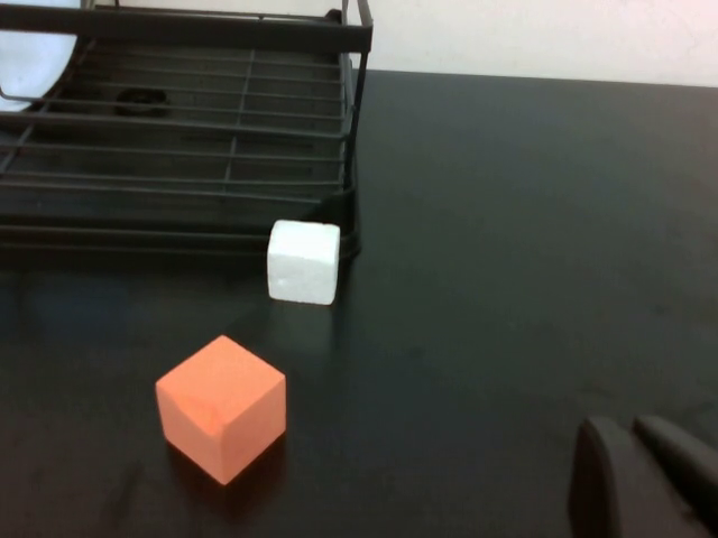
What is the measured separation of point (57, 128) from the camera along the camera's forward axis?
1.544 ft

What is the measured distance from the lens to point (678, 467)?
9.8 centimetres

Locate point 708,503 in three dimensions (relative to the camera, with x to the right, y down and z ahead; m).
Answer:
(0.047, 0.030, 0.092)

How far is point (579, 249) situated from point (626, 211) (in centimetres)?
6.9

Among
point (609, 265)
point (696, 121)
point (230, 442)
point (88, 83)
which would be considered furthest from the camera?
point (696, 121)

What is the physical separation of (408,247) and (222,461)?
0.197 meters

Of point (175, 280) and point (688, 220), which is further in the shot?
point (688, 220)

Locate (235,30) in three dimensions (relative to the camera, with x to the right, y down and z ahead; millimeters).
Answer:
(-58, -121, 329)

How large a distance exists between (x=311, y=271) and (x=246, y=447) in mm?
121

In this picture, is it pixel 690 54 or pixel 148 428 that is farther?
pixel 690 54

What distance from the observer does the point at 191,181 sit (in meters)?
0.420

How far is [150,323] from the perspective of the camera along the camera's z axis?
354mm

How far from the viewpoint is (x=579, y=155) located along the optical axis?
1.783 ft

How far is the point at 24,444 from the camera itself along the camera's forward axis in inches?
11.63

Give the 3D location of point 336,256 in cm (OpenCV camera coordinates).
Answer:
(-1.1, -1.5, 37.7)

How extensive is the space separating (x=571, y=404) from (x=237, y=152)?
27.2cm

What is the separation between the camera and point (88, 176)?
41.1cm

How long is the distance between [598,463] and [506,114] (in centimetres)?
51.7

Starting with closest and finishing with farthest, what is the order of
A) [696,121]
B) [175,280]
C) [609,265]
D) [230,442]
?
[230,442] < [175,280] < [609,265] < [696,121]

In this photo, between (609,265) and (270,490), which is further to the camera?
(609,265)

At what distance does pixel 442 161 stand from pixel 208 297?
0.736 ft

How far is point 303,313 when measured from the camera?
37.3 cm

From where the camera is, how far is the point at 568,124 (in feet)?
1.901
